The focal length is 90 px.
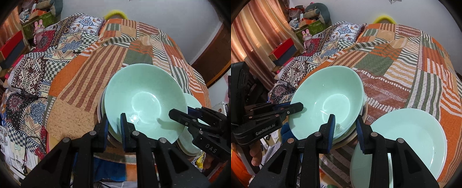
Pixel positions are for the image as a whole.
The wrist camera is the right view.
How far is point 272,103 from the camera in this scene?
0.142 m

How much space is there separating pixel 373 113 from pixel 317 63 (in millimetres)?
455

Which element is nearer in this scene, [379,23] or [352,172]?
[352,172]

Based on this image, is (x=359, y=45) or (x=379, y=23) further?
(x=379, y=23)

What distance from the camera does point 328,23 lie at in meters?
1.149

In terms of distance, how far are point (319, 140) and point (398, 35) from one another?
0.666 metres

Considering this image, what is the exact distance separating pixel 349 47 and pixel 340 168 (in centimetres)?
43.0

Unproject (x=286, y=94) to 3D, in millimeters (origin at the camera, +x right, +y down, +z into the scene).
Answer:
(-339, -10, 449)

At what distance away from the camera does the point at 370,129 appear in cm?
8.6

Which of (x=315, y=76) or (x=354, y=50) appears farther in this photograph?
(x=354, y=50)

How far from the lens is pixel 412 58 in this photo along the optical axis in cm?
23.5

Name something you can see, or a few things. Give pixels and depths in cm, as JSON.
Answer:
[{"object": "matching green plate", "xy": [408, 139], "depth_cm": 11.2}, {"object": "pale green bowl", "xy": [329, 99], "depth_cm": 18.1}]

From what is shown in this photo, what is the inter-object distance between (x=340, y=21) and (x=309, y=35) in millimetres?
838

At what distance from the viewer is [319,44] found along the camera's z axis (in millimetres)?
646

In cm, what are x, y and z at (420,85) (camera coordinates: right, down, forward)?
(19.2, -2.6, 16.3)

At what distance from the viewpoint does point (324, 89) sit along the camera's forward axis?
0.602 ft

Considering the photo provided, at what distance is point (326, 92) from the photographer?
0.185m

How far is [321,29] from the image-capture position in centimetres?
111.2
